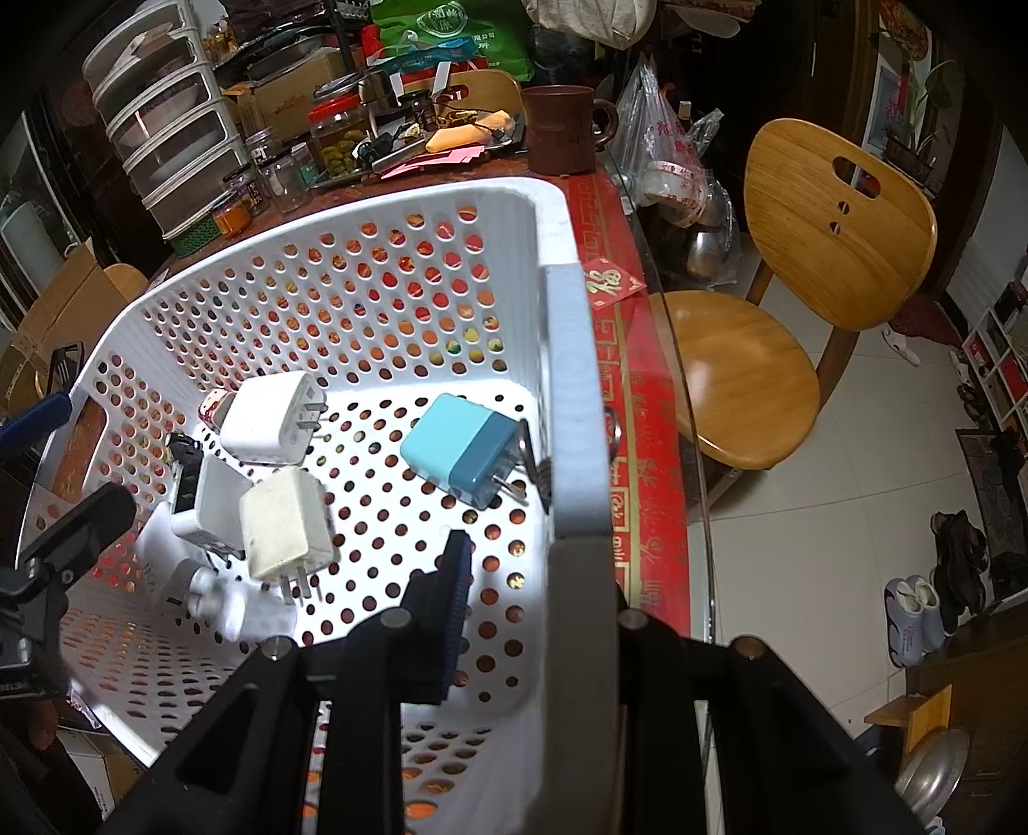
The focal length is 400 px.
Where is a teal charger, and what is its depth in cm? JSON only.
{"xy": [462, 444], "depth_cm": 18.6}
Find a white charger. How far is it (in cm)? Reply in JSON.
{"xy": [273, 419], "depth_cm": 20.3}
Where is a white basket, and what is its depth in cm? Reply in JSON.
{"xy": [412, 297], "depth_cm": 19.3}
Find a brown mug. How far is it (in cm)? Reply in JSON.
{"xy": [562, 140], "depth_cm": 37.4}
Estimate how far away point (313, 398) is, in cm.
23.0
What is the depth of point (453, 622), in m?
0.087
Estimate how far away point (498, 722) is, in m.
0.150
